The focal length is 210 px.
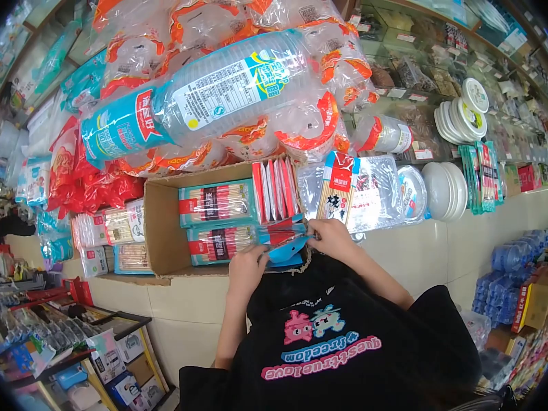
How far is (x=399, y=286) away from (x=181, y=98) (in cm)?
47.9

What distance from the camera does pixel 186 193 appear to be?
62.5 cm

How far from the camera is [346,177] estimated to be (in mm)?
500

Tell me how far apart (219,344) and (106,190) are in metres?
0.51

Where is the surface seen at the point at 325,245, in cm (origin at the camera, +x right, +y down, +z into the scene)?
(9.4, 7.3, 37.3)

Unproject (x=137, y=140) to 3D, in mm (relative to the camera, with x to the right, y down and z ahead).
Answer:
(-221, -104, 277)

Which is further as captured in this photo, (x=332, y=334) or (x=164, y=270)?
(x=164, y=270)

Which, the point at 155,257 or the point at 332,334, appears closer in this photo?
the point at 332,334

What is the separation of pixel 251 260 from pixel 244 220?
28.0 centimetres

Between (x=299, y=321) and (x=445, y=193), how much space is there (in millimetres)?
616

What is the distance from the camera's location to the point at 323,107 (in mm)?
329

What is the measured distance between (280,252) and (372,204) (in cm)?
28.1

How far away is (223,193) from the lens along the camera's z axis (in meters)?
0.62

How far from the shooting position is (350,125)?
26.19 inches

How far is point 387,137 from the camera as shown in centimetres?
53.7

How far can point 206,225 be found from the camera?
0.67 meters

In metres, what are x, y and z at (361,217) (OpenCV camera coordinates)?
(0.222, 0.032, 0.501)

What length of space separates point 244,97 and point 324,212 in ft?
1.09

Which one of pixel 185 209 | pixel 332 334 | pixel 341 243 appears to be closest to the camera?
pixel 332 334

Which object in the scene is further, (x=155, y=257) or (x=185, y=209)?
(x=185, y=209)

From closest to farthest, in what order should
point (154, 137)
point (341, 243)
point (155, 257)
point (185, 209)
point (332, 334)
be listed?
point (332, 334) → point (154, 137) → point (341, 243) → point (155, 257) → point (185, 209)

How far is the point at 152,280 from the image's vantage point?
0.53 m

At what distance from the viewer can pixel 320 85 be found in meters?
0.40
